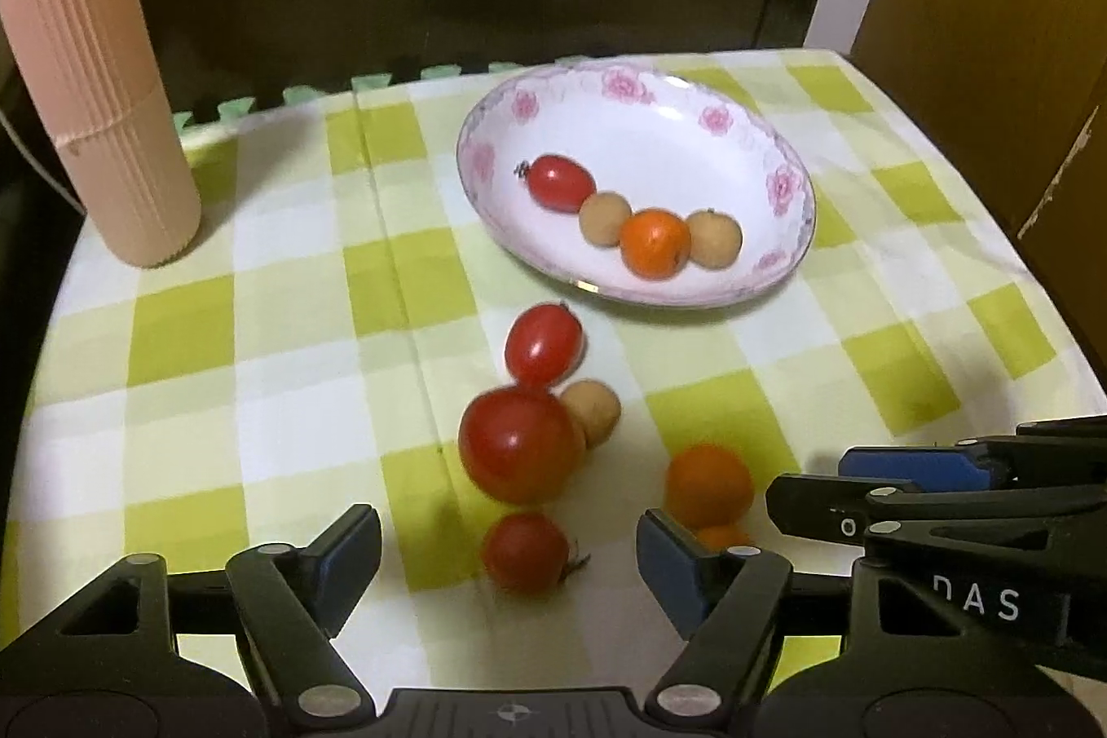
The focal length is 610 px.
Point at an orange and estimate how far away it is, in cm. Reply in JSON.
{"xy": [652, 239], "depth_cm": 25.3}
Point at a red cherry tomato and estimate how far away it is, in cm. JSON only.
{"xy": [544, 346], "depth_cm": 23.6}
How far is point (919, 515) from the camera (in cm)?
11.5
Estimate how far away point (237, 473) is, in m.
0.222
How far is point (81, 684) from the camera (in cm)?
5.3
